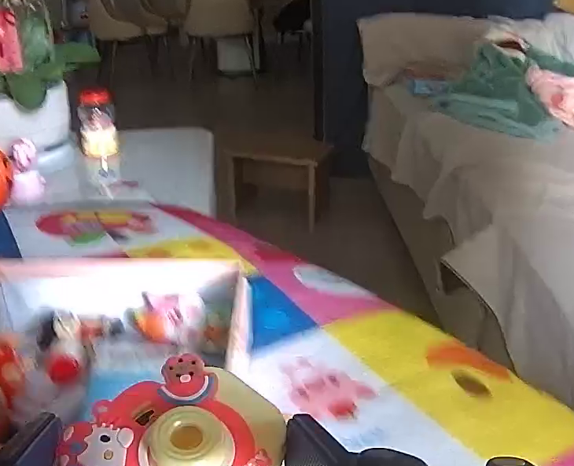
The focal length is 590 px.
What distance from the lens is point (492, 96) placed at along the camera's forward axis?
1.357 m

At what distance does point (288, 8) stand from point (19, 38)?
2.970 meters

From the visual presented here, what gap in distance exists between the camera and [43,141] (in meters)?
1.145

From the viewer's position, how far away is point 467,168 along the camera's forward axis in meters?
1.105

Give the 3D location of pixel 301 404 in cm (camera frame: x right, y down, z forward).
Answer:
(1.2, 11.1, 37.2)

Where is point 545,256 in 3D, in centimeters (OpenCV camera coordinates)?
(37.5, 2.6, 78.8)

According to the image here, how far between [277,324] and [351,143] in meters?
1.722

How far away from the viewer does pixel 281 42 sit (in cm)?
400.7

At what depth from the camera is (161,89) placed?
12.046 feet

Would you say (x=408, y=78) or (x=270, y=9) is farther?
(x=270, y=9)

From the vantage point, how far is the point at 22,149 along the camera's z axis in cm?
101.7

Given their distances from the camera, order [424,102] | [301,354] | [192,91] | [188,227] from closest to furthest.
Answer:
[301,354] < [188,227] < [424,102] < [192,91]

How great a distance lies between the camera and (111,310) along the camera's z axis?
41.7 centimetres

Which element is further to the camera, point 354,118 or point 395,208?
point 354,118

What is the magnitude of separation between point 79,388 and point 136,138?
3.541 ft

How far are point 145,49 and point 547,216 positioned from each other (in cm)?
356.6

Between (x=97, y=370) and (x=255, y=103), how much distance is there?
3.053 m

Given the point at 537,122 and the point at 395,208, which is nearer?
the point at 537,122

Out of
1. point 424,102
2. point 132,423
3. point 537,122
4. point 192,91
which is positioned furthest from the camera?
point 192,91

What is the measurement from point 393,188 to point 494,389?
4.196 ft

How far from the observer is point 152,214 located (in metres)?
0.677

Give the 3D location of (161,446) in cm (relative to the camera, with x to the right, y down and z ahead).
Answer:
(-2.5, 4.4, 11.4)

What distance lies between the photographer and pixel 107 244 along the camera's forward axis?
565mm
